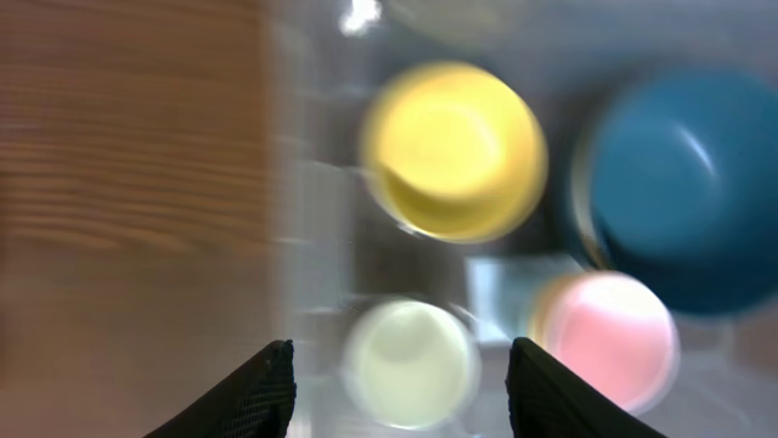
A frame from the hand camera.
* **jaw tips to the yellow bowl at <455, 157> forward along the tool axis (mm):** 234
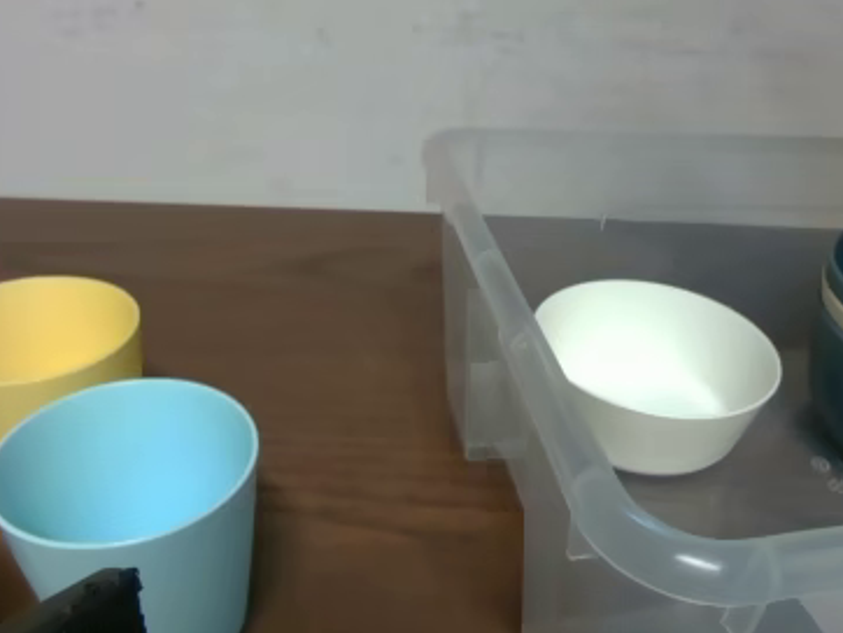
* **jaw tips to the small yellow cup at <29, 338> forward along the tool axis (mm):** 210
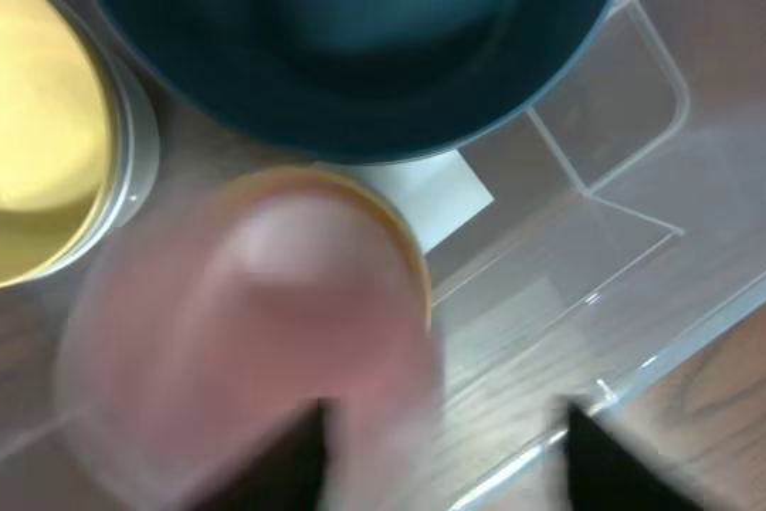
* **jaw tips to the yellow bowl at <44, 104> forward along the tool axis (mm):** 132
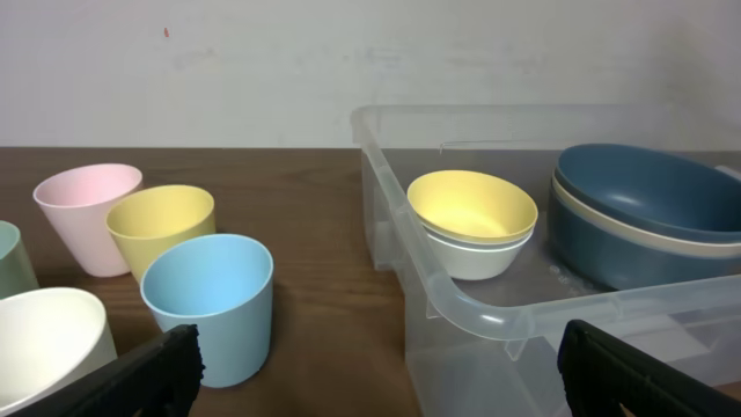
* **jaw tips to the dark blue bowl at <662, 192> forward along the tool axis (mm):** 297
